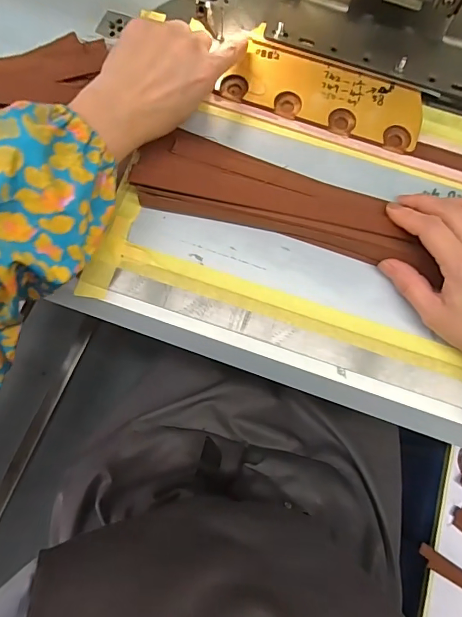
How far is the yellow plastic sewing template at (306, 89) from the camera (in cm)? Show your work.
Opposite edges: (224, 75), (419, 136)
Actual span ~ 18.1 cm
Apparent span = sqrt((419 - 224)**2 + (136 - 75)**2) = 204 px
Focal length ~ 440 px
Depth = focal length * actual span / apparent span = 440 * 18.1 / 204 = 39.0 cm
